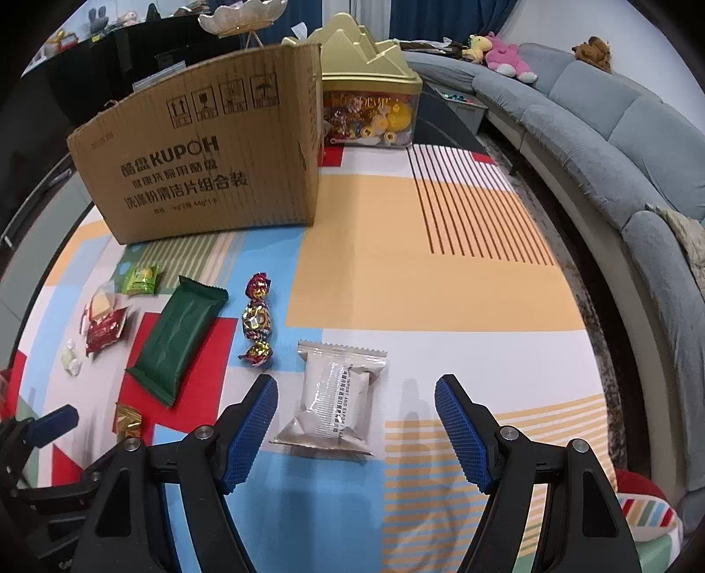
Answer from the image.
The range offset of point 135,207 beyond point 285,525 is 72 mm.
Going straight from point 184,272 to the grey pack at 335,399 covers 177 mm.
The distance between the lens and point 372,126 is 292 mm.
